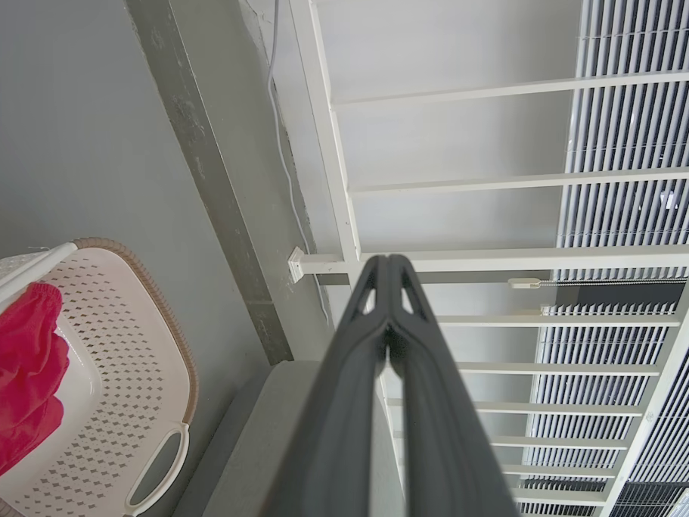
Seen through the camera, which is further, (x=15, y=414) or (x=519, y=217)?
(x=519, y=217)

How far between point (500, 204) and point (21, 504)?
1.11m

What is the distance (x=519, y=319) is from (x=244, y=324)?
72.6 cm

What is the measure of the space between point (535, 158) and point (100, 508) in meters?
1.10

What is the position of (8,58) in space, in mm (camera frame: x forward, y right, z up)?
(429, -389, 231)

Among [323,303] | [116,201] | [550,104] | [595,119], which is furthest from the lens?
[323,303]

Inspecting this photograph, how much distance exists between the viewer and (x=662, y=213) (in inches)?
31.42

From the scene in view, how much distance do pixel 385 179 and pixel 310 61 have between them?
0.45 meters

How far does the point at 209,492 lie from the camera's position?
620mm

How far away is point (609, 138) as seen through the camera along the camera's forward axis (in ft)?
2.36

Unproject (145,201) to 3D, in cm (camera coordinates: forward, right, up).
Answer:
(62.8, -32.6, 9.4)

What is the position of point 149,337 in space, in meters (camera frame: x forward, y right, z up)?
(0.503, -0.253, -0.102)

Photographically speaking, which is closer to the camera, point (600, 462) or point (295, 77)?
point (295, 77)

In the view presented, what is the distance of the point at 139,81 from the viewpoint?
2.022ft

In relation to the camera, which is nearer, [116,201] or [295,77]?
[116,201]

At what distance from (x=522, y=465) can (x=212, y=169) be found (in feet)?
4.82

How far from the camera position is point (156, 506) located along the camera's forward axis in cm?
61.5

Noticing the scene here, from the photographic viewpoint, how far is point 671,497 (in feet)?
4.60

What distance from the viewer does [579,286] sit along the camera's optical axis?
989mm

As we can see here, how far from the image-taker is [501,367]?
108.5cm

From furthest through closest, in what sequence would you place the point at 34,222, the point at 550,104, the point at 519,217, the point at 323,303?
the point at 323,303, the point at 519,217, the point at 550,104, the point at 34,222

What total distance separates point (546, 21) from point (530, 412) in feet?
3.66

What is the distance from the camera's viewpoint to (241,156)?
78.3cm
